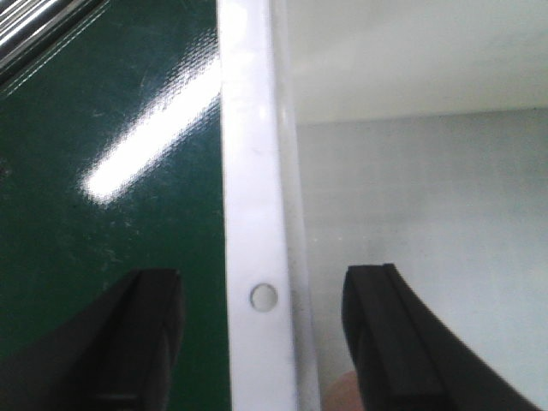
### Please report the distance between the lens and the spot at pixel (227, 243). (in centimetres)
Around 10.0cm

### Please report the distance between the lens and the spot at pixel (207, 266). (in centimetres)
Around 32.0cm

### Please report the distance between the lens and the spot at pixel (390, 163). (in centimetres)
Around 32.6cm

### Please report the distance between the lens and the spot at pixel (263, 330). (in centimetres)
Around 9.4cm

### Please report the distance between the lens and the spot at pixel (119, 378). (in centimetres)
Around 7.5cm

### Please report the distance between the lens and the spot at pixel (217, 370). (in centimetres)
Around 30.4cm

